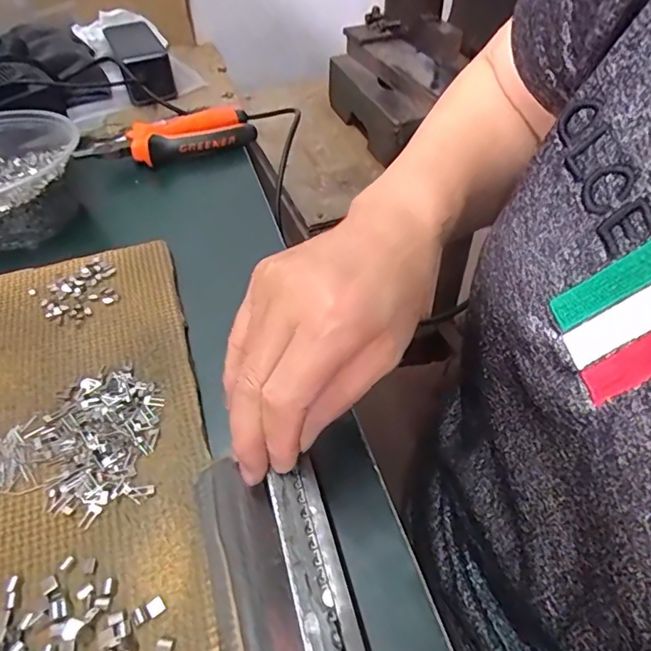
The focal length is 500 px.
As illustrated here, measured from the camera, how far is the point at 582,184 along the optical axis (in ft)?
0.607

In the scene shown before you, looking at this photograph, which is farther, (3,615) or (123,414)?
(123,414)

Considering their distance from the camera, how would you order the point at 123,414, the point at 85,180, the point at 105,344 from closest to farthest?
the point at 123,414 → the point at 105,344 → the point at 85,180

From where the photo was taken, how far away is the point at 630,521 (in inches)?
5.96

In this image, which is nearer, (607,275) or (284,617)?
(607,275)

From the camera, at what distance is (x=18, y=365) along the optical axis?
1.031ft

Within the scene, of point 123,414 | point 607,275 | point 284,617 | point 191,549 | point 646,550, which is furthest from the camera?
point 123,414

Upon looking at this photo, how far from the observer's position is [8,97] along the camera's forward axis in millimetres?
473

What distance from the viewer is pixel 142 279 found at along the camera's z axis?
0.361 m

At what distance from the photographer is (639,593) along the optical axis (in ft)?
0.470

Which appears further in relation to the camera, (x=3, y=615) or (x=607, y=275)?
(x=3, y=615)

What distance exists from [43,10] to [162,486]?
2.013 feet

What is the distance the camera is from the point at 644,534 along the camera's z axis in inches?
5.75

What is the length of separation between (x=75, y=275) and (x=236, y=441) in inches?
8.35

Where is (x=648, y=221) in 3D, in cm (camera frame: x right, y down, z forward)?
(10.5, -3.4, 16.4)

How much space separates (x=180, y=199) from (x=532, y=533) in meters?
0.432

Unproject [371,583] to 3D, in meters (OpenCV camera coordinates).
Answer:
(0.021, 0.119, 0.232)

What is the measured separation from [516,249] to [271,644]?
189mm

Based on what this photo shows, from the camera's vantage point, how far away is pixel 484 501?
241 millimetres

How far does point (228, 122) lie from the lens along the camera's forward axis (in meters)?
0.516

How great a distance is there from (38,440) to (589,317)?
27.3cm

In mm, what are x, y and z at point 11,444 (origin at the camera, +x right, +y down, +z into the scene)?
(-170, 65, 272)

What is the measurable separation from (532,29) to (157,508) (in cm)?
32.1
